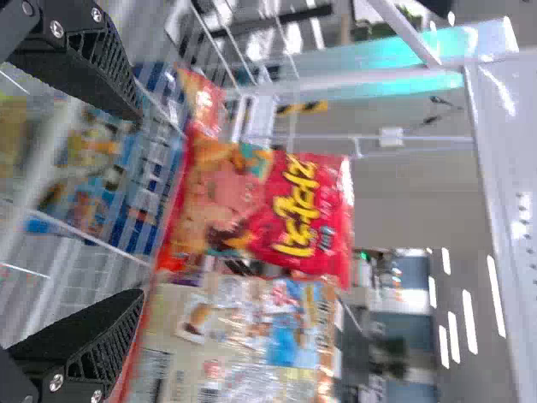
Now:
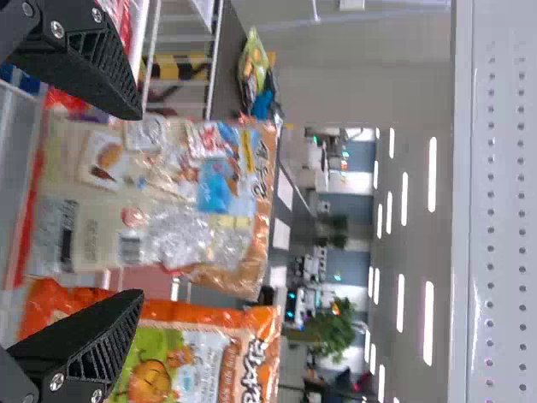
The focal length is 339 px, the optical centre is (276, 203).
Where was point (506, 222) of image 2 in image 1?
out of view
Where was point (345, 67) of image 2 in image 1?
[389, 194]
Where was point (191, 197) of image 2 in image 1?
[263, 350]
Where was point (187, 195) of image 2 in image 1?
[259, 348]
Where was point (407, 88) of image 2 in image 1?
[454, 211]
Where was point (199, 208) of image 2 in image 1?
[269, 360]
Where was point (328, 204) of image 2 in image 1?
[383, 325]
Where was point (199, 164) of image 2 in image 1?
[270, 319]
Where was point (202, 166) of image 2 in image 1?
[272, 321]
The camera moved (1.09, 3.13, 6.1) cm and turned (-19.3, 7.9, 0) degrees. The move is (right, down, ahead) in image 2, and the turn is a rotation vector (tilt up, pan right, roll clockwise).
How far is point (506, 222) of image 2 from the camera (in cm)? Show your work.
Match in image 1: out of view, so can't triangulate
Depth by eye ~ 29.4 cm
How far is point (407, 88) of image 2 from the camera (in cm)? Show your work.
Match in image 1: (454, 211)
Lens distortion: small
With the camera's turn undone = (454, 211) rotated by (19.3, -7.9, 0) degrees = (405, 96)
Shift in y = 96 - 88 = 8 px, too small to triangulate
Depth by eye ~ 172.0 cm
